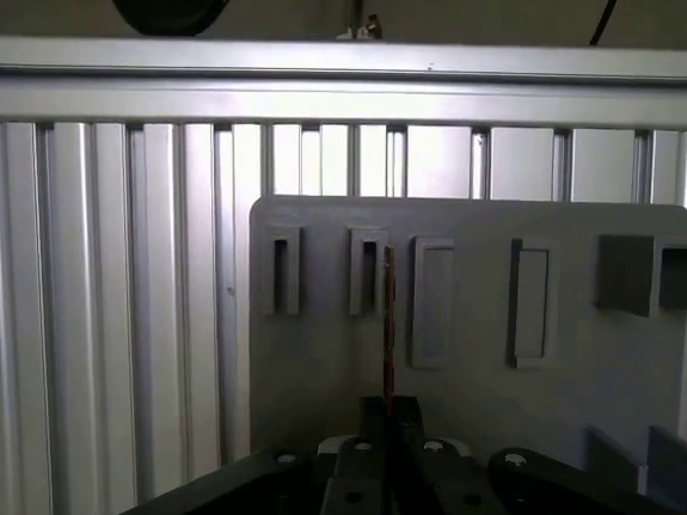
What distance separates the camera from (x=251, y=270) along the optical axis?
8.35 inches

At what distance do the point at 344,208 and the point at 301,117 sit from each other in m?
0.046

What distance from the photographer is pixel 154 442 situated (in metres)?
0.221

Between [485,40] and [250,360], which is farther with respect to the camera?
[485,40]

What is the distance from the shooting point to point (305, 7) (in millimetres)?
1021

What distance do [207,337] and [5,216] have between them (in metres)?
0.105

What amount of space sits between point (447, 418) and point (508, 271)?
0.241 feet

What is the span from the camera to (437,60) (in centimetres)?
21.6

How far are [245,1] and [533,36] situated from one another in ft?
2.077

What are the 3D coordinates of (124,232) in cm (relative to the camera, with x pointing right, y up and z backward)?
(-10.0, 1.1, -21.5)

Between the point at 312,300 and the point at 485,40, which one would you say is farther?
the point at 485,40

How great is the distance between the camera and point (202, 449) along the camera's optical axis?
0.222 metres

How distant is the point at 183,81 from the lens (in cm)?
21.5

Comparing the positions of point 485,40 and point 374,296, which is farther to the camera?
point 485,40

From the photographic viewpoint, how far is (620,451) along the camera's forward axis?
199 mm

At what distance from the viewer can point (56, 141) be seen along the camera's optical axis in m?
0.212

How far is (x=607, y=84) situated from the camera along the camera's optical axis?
222mm

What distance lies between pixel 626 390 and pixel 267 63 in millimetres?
227

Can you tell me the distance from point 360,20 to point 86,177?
3.126ft

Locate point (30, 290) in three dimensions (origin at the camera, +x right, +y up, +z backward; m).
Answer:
(-0.143, -0.015, -0.215)

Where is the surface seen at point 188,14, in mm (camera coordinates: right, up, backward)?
(-324, 506, -992)
